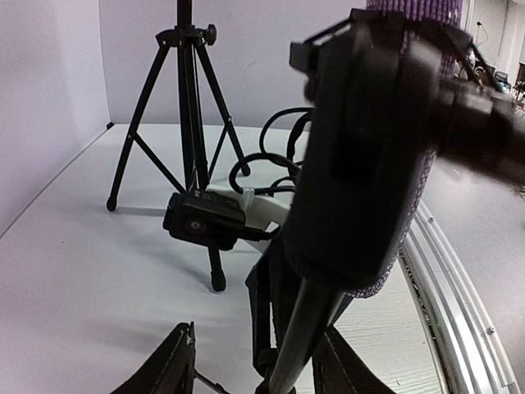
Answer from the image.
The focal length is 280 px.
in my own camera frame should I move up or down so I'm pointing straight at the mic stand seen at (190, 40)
Up.
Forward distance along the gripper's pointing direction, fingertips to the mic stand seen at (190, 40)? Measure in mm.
Approx. 283 millimetres.
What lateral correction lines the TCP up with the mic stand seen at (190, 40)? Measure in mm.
77 millimetres to the left.
